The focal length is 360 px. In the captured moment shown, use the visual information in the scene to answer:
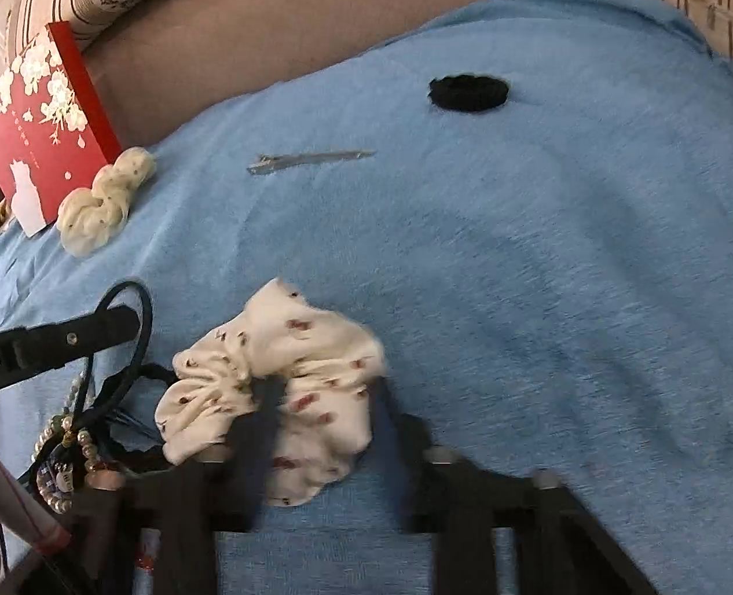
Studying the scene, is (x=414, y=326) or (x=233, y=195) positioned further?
(x=233, y=195)

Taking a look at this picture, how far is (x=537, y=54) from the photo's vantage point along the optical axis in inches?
8.12

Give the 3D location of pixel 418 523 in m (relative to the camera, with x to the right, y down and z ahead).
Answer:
(0.013, 0.050, 0.067)

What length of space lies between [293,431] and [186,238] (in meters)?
0.16

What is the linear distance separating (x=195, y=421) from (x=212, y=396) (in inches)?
0.45

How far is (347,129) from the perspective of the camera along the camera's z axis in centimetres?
21.6

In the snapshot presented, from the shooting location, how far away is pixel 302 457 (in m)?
0.10

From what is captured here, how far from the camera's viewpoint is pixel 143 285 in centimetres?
19.0

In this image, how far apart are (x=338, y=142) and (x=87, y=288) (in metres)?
0.23

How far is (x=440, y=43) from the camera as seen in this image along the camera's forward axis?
0.857 feet

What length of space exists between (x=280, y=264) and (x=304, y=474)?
10.3 cm

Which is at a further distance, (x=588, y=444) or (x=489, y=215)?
(x=489, y=215)

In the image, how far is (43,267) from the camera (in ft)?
0.93

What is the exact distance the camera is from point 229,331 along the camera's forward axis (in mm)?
130

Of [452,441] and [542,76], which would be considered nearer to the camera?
[452,441]

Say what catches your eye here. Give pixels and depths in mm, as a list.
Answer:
- cream scrunchie (104, 201): 247 mm
- small black scrunchie (469, 94): 177 mm
- red flowered box (40, 126): 252 mm
- silver hair clip (307, 159): 212 mm

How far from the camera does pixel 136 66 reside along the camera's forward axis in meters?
0.30

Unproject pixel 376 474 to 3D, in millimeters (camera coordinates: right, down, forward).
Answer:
(5, 62, 114)
